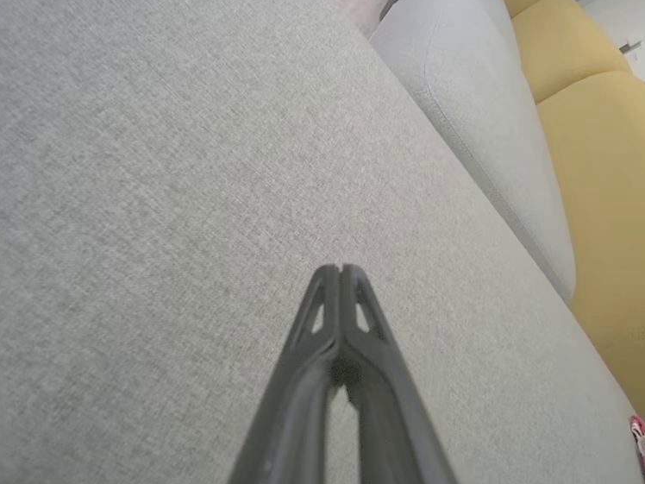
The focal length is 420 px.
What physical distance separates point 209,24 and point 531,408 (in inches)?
12.50

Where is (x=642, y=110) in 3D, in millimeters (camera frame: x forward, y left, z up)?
(1156, -920, 380)

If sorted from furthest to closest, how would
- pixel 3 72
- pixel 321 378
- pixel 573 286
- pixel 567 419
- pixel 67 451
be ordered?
1. pixel 573 286
2. pixel 567 419
3. pixel 3 72
4. pixel 67 451
5. pixel 321 378

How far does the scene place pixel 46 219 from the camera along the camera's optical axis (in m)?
0.128

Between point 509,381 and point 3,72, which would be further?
point 509,381

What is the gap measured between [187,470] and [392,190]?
0.198 metres

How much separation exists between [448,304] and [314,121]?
0.140 meters

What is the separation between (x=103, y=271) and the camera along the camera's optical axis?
13.4 cm

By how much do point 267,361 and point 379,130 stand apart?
198 millimetres

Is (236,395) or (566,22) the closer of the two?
(236,395)

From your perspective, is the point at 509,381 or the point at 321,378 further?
the point at 509,381

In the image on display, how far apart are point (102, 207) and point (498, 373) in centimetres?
25.5

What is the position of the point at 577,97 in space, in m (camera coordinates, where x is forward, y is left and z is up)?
(1.411, -0.881, 0.502)

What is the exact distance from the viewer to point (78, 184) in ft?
0.452

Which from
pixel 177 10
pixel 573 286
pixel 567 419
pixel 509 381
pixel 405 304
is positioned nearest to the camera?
pixel 177 10

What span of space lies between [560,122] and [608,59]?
0.396 metres

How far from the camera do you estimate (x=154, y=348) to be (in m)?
0.136

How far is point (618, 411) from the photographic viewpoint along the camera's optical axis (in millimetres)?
480

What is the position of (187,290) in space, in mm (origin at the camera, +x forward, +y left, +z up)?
(150, 47, -17)

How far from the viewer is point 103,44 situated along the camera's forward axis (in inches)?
6.43

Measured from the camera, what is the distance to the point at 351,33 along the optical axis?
362 mm

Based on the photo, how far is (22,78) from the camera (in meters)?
0.137

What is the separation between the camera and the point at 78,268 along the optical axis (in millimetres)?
129
